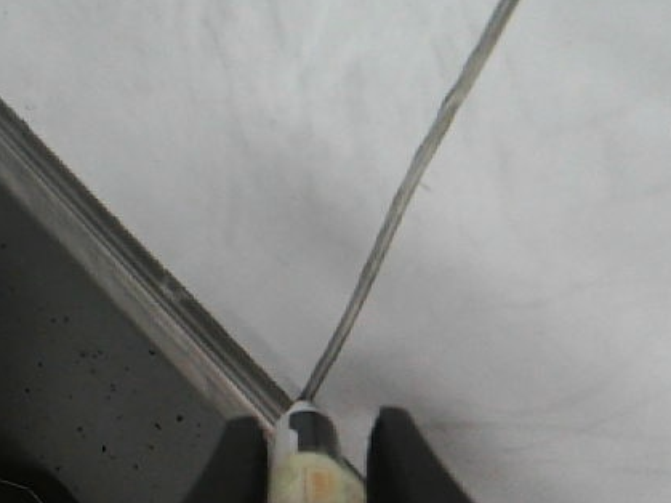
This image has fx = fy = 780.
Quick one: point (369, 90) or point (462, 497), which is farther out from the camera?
Point (369, 90)
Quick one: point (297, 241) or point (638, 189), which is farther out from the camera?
Point (297, 241)
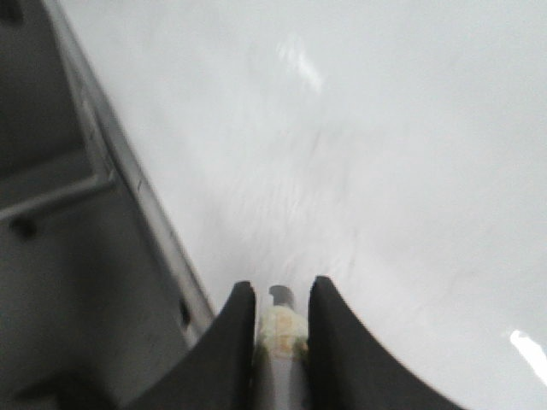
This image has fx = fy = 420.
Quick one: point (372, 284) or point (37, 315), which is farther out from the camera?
Point (37, 315)
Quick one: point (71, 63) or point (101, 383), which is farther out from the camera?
Point (101, 383)
